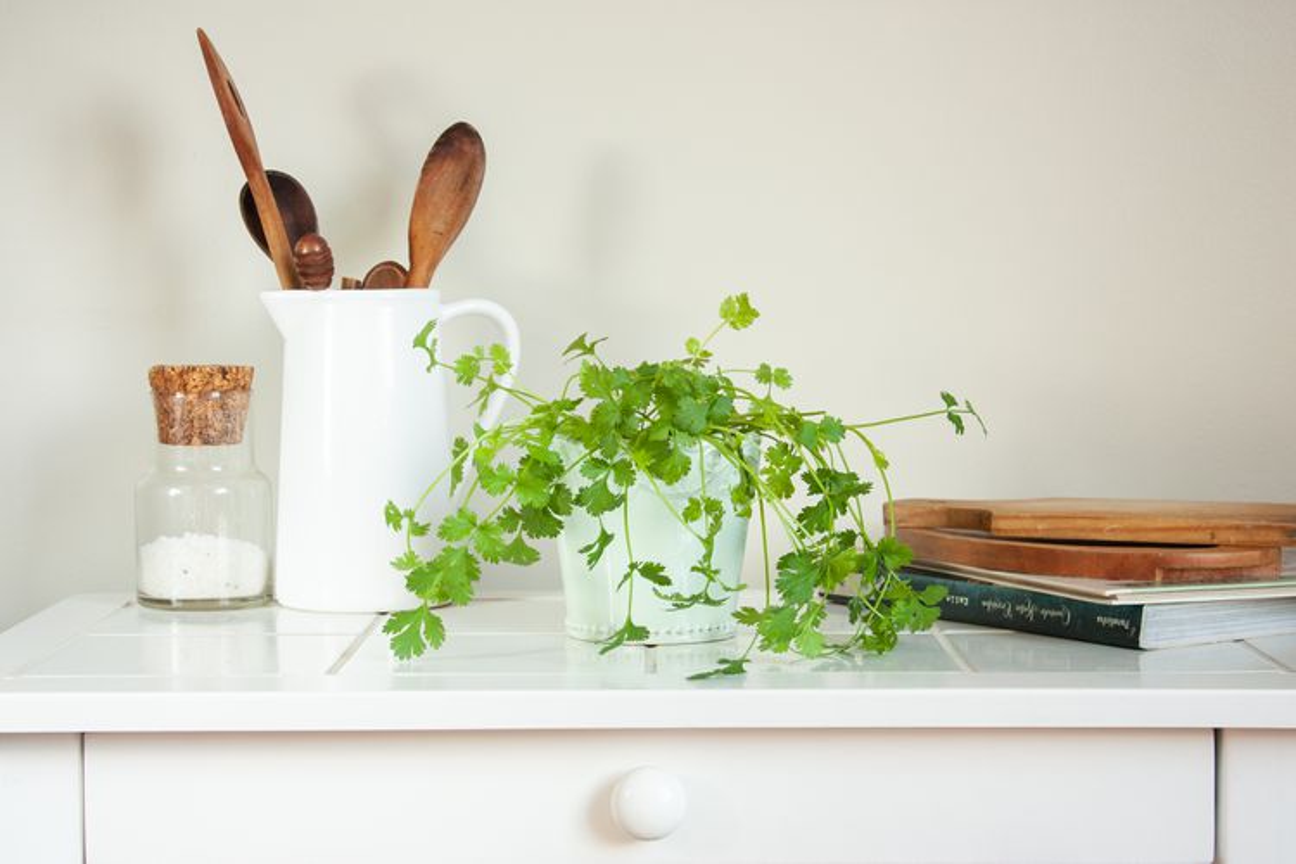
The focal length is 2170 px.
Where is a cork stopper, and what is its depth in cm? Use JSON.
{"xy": [201, 403], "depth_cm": 140.7}
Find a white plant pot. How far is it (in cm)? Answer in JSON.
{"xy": [654, 546], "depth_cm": 129.5}
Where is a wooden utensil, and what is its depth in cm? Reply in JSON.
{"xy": [1092, 557], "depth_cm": 133.2}
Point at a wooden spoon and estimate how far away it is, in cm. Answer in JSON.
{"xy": [251, 163], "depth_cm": 140.1}
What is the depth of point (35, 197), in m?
1.576
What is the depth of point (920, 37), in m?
1.599
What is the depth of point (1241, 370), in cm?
161.2
